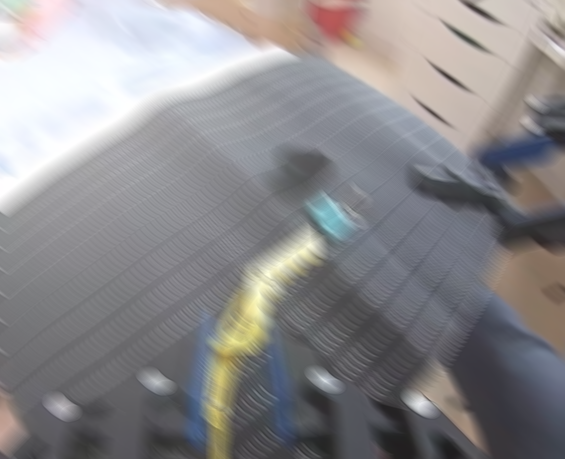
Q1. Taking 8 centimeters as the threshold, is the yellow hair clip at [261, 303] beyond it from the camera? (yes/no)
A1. yes

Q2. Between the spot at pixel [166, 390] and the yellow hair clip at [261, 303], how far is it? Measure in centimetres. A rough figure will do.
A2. Close to 5 centimeters.

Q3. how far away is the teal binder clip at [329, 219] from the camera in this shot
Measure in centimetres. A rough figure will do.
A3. The teal binder clip at [329, 219] sits about 20 centimeters away.

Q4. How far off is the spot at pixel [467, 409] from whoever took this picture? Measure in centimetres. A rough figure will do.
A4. The depth is 34 centimeters.

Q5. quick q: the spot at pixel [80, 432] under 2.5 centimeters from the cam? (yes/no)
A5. no

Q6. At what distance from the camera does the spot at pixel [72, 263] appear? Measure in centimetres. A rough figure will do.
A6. Roughly 17 centimeters.

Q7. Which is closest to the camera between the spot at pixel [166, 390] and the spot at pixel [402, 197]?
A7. the spot at pixel [166, 390]

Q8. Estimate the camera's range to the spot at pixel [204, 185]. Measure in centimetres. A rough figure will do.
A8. The depth is 21 centimeters.

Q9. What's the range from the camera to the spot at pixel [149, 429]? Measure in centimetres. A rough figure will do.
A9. Depth: 6 centimeters.

